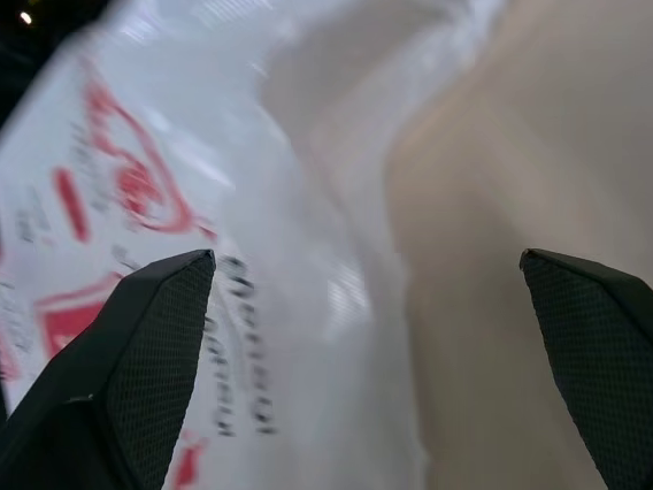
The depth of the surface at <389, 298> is 16.0 cm.
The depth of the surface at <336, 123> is 19.4 cm.
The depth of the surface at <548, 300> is 9.4 cm.
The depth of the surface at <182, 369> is 8.4 cm.
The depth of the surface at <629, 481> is 6.9 cm.
